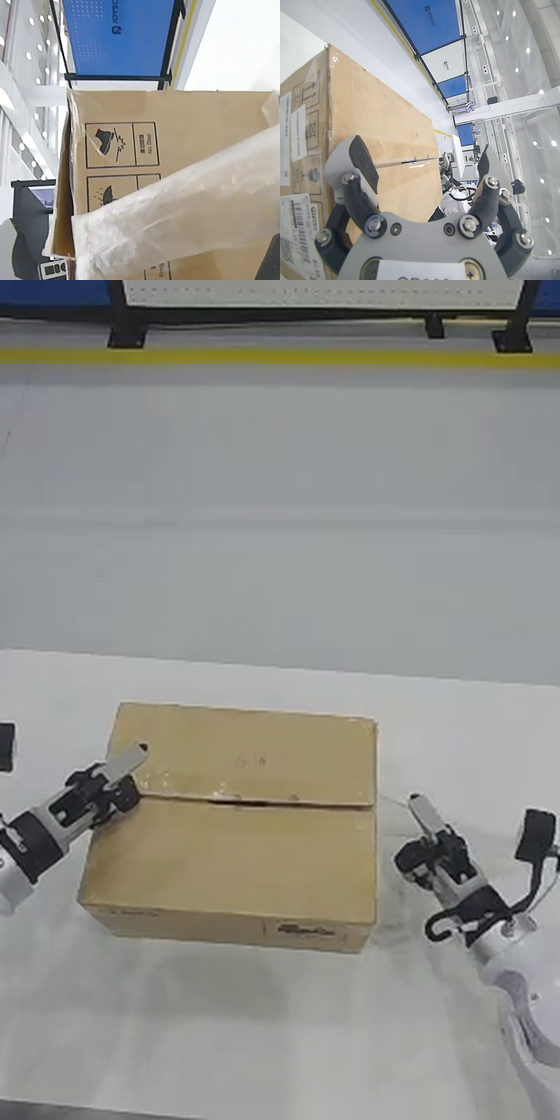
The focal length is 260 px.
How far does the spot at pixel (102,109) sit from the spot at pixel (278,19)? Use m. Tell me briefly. Around 0.159 meters.
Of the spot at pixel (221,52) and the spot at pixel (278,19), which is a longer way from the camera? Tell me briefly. The spot at pixel (221,52) is more distant.
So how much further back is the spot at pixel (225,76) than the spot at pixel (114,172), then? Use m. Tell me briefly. Depth difference is 0.155 meters.
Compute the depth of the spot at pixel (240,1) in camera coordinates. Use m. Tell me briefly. The depth is 0.283 meters.
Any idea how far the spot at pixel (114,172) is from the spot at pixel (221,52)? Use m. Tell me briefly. Close to 0.240 meters.
